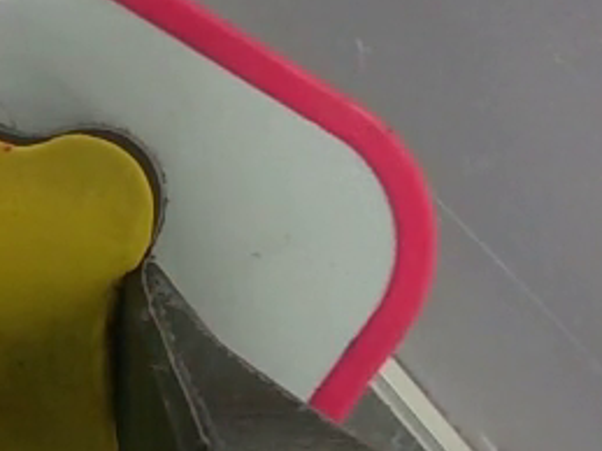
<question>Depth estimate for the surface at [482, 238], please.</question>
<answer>The camera is 36.4cm from the surface at [482, 238].</answer>
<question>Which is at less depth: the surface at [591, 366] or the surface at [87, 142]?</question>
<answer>That would be the surface at [87, 142].</answer>
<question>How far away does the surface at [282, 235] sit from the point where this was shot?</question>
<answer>Looks like 15.3cm.</answer>
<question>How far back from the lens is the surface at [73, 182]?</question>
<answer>Its depth is about 13.0cm.</answer>
